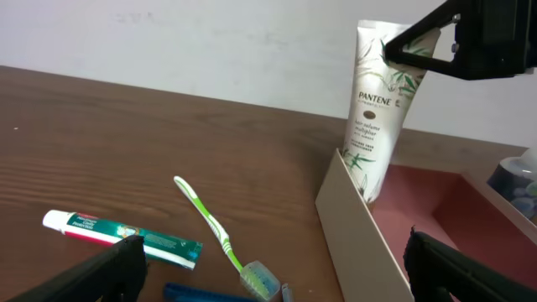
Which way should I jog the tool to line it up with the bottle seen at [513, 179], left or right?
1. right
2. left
1
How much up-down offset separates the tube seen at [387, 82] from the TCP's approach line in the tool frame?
up 1.8 centimeters
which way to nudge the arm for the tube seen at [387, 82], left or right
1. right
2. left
1
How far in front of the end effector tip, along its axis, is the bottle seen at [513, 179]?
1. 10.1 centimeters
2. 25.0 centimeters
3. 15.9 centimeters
2
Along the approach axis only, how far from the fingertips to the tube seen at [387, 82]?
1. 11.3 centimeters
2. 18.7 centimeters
2
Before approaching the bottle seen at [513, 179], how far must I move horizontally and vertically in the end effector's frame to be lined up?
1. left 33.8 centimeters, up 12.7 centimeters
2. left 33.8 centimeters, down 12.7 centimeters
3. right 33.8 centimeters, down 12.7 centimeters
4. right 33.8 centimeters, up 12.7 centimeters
3
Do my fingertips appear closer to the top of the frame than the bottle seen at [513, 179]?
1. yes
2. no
2
